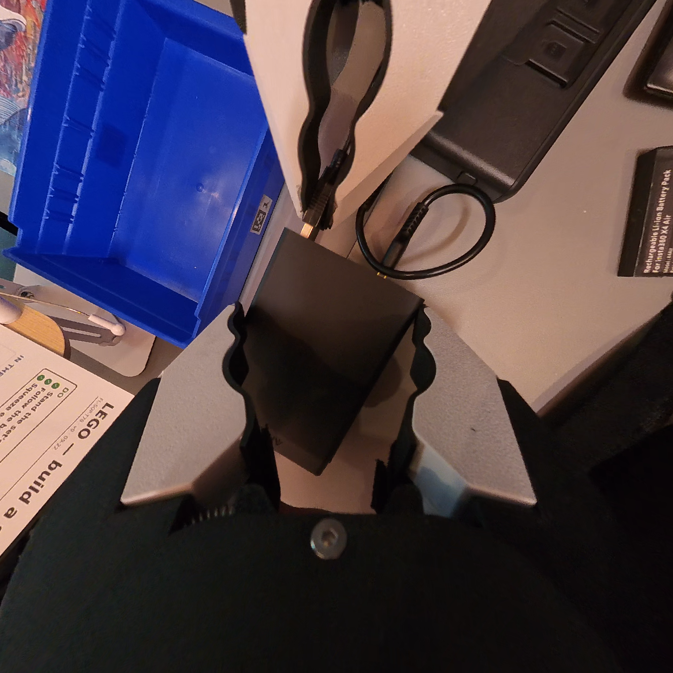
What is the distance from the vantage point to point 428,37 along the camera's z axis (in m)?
0.076

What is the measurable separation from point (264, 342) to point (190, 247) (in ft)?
0.954

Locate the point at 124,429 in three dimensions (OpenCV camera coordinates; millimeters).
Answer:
(-52, 23, 72)

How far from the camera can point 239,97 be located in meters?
0.323

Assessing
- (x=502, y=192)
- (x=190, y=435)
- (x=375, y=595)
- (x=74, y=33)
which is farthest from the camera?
(x=74, y=33)

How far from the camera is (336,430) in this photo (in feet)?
0.462

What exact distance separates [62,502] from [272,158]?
29.2cm

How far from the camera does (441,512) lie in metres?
0.068

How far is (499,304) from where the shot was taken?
0.481ft

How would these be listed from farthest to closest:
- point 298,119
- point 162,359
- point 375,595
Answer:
1. point 162,359
2. point 298,119
3. point 375,595

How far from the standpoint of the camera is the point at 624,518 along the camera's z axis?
0.434ft

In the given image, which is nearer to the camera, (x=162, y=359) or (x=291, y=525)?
(x=291, y=525)

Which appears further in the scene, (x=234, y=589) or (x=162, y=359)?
(x=162, y=359)

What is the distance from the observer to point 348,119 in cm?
16.1

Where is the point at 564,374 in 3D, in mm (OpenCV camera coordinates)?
(113, 19, 149)

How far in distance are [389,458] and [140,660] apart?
14.6 centimetres

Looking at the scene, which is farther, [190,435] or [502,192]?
[502,192]

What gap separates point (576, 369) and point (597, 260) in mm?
52

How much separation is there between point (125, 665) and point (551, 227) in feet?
0.605

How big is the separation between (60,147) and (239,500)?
0.402m

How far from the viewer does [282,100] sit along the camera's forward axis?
3.78 inches

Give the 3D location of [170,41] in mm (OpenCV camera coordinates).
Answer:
(-184, -326, 321)

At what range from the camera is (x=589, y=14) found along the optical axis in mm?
103
